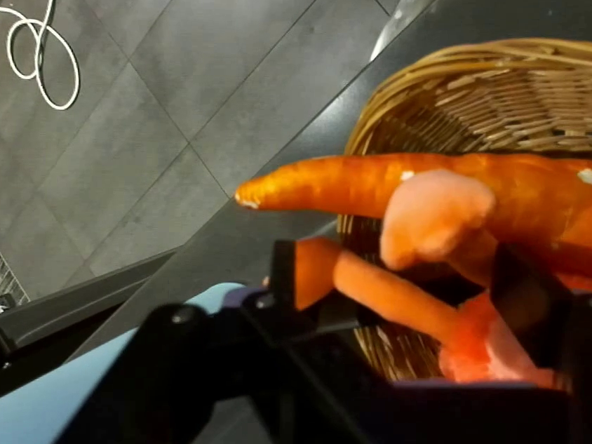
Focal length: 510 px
Depth-wise, the point at <97, 210> exceeds the point at <391, 8> by fifty-five centimetres.
Depth-wise, the point at <203, 173> exceeds the point at <452, 410> by one hundred thirty-three centimetres.
Depth-wise, the point at <12, 263> exceeds the point at <325, 31> by seventy-three centimetres.
From where the picture was taken, the point at <179, 54> is about one hundred thirty-seven centimetres away.
As the crow flies, the point at <179, 54> to the point at <452, 410> is one hundred forty-one centimetres.
The 3D distance between the point at <97, 210> and the point at <12, 263> comes to fifty-two centimetres.
The segment joining the point at <203, 173> and the point at <325, 31> has a length of fifty-one centimetres.
